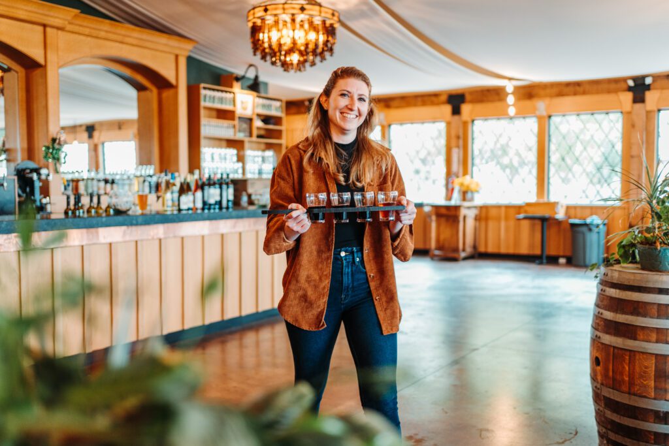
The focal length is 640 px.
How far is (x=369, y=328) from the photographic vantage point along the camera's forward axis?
2.19 meters

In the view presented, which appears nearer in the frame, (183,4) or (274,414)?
(274,414)

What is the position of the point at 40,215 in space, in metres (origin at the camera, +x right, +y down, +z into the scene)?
(-2.02, -0.05, 4.39)

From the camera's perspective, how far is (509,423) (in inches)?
131

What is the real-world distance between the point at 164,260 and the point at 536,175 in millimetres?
7821

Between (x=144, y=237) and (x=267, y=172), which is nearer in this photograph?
(x=144, y=237)

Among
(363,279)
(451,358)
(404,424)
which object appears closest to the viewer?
(363,279)

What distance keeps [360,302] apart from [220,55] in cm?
743

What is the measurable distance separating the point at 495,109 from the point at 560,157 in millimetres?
1382

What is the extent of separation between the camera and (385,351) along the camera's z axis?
2205mm

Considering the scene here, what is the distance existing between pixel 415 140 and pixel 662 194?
957cm

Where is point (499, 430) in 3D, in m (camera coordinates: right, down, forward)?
(0.84, 1.06, 3.24)

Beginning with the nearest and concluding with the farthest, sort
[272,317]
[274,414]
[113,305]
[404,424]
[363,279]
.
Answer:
[274,414] < [113,305] < [363,279] < [404,424] < [272,317]

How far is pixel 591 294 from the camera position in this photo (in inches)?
290

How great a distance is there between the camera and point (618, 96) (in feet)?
33.2

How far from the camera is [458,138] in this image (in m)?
11.6

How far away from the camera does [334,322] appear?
7.25 feet

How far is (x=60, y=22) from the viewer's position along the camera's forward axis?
21.2 feet

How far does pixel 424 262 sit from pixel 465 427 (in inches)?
291

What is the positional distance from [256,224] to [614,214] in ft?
23.6

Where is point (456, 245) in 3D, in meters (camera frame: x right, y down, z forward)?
(2.07, 0.39, 10.80)

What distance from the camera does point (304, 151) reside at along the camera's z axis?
227cm

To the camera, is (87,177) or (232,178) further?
(232,178)
